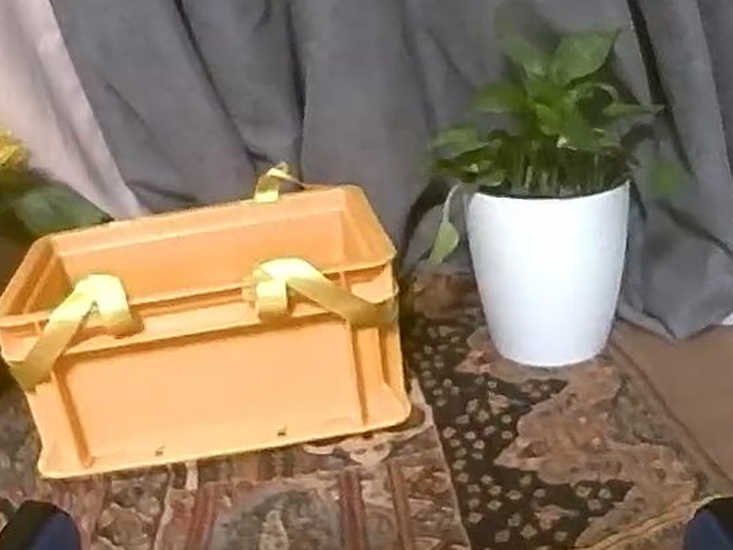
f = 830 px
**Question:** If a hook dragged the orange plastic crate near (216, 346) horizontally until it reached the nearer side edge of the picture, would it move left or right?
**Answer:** left

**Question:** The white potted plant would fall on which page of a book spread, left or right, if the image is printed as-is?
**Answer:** right

